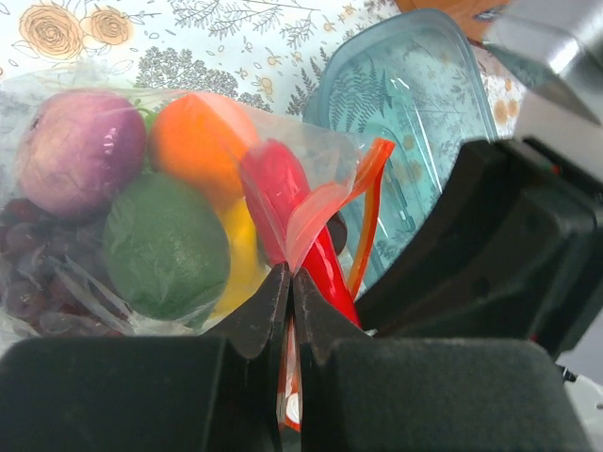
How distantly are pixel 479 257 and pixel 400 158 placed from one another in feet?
1.112

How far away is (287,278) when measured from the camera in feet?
0.410

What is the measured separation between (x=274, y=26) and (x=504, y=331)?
1.127 feet

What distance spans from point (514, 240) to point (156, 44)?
308 mm

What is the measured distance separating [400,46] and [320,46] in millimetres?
131

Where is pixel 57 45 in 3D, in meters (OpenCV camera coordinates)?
(-0.177, -0.137, 0.272)

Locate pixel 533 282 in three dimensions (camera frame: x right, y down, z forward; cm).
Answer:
(9.3, 2.1, 14.2)

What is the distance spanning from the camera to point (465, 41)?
0.413 m

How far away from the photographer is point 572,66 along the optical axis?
0.361 ft

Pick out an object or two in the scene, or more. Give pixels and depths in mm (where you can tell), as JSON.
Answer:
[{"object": "yellow pepper", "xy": [240, 259]}, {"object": "purple onion", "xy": [80, 151], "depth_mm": 203}, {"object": "clear zip-top bag", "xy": [94, 282]}, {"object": "red-orange zipper", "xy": [369, 202]}]

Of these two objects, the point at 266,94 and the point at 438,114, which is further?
the point at 438,114

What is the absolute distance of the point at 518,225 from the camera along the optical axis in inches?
5.36

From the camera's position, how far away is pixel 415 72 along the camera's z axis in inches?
19.01

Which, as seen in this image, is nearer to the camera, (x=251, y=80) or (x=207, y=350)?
(x=207, y=350)

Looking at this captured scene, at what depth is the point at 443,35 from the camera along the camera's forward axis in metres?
0.403

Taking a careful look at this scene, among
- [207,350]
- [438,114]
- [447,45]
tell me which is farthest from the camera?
[438,114]

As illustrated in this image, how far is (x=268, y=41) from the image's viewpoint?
36.7 centimetres

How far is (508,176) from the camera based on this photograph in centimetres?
15.7
